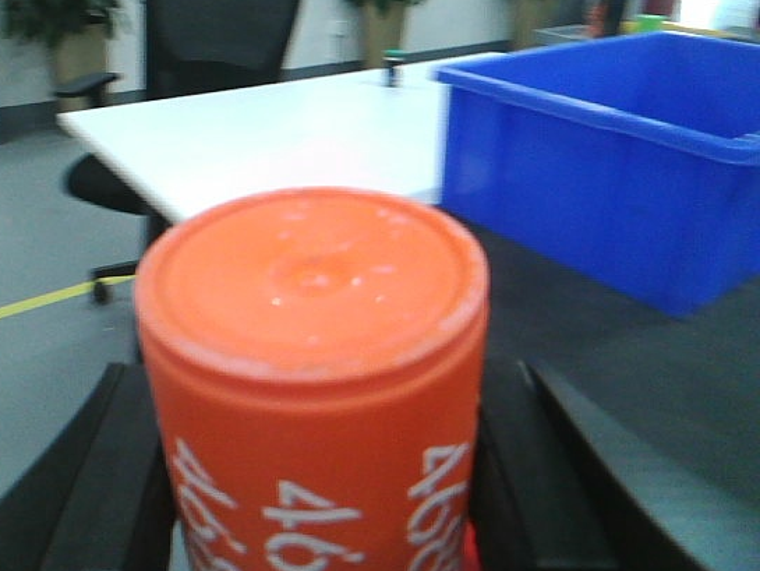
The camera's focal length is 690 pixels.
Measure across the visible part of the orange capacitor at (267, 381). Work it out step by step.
Physical span: about 3.9 cm
Opposite edges: (149, 381), (480, 381)
Span in pixels = 480 - 149 = 331 px
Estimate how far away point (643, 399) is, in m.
0.534
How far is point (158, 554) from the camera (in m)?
0.087
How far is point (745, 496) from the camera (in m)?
0.449
